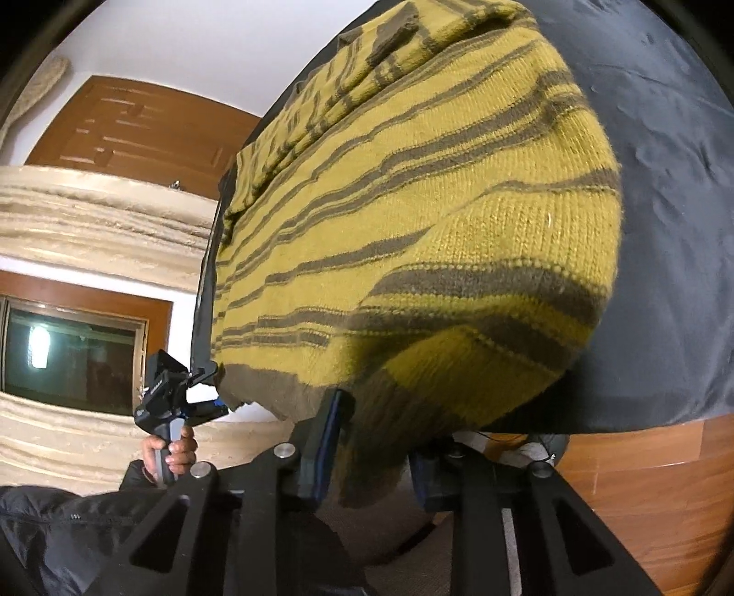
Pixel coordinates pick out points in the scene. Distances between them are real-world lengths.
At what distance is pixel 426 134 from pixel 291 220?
139mm

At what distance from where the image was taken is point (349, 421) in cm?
9.7

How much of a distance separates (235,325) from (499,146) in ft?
1.000

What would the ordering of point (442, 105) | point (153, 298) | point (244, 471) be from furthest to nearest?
1. point (153, 298)
2. point (442, 105)
3. point (244, 471)

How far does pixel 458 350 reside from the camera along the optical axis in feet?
0.254

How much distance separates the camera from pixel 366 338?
10.0 cm

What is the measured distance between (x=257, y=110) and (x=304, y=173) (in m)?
1.818

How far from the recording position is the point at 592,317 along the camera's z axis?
2.45 inches

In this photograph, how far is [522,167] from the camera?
0.085 metres

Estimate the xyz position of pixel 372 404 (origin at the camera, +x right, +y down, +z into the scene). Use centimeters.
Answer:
(0.0, 2.7, 9.1)

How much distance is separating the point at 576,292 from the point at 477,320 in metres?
0.030

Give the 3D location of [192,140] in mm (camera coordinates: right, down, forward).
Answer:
(-1005, -1011, 1115)

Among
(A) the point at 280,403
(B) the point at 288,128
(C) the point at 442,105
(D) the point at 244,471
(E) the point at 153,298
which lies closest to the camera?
(D) the point at 244,471

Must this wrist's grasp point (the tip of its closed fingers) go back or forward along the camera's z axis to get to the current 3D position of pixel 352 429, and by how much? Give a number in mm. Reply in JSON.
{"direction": "back", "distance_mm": 34}

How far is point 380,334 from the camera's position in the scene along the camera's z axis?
0.097 metres

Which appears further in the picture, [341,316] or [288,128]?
[288,128]

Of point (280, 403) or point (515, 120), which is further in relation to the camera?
point (280, 403)

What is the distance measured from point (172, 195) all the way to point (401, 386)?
1342 mm

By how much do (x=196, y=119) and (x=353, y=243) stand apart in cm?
181.1

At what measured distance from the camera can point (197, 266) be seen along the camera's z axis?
1.058 meters

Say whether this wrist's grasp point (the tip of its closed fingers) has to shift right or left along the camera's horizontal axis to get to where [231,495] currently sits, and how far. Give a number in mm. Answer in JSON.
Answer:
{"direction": "left", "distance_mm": 40}

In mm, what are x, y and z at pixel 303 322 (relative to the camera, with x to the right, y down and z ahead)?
(-44, 1, 179)

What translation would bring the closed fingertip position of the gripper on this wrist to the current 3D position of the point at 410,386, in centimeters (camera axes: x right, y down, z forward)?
(1.1, -1.7, -4.5)

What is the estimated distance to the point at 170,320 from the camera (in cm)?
101.8

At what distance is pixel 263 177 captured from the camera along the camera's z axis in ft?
0.990

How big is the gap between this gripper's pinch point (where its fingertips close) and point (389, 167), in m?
0.124

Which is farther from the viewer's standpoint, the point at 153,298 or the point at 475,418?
the point at 153,298
